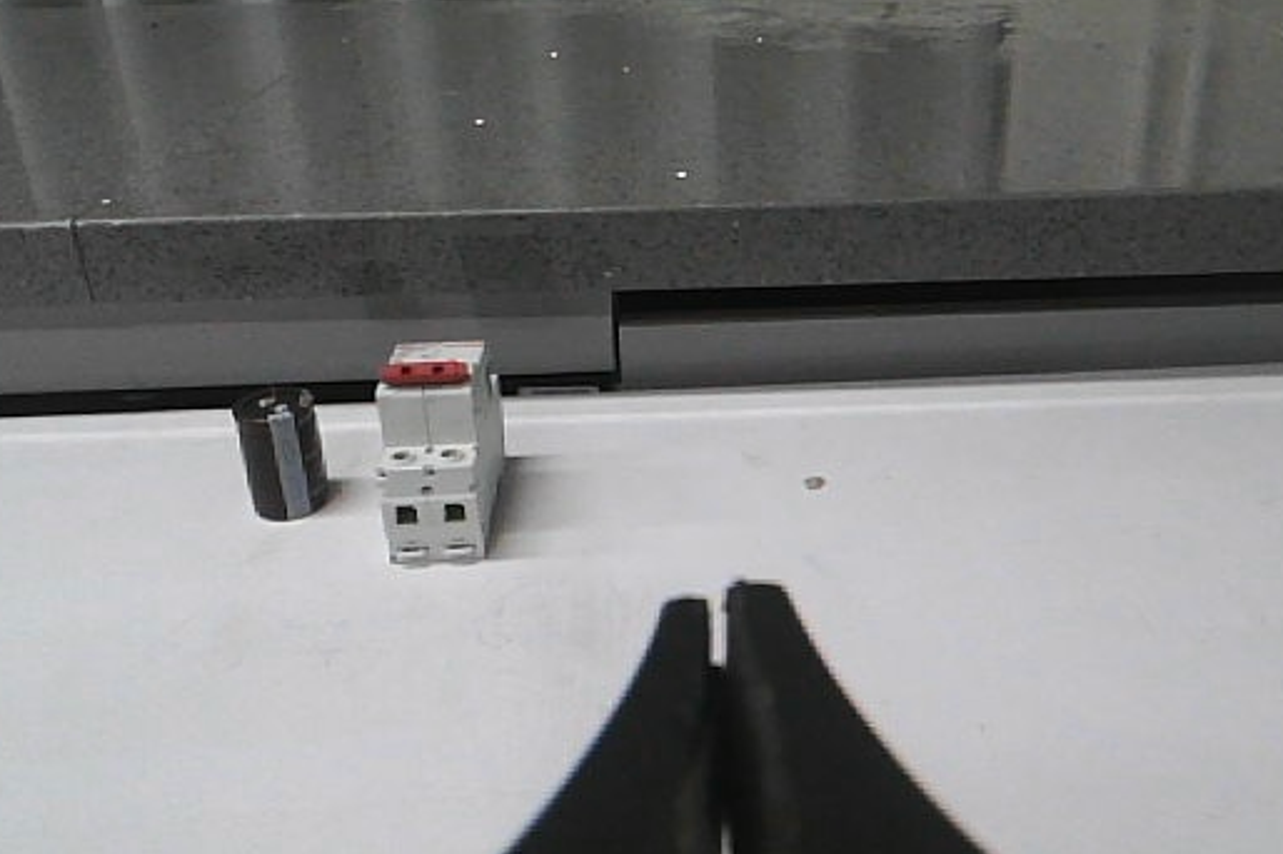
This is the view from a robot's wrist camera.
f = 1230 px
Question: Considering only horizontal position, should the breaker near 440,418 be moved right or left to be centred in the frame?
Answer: right

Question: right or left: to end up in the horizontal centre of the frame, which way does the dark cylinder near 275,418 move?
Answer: right

